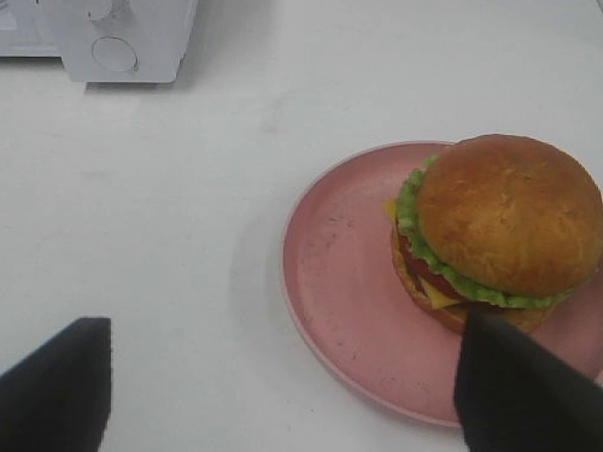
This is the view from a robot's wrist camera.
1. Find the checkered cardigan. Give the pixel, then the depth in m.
I can't see the checkered cardigan here.
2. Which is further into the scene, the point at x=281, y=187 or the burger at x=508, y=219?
It would be the point at x=281, y=187.
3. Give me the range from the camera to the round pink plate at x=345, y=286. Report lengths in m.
About 0.395 m from the camera.
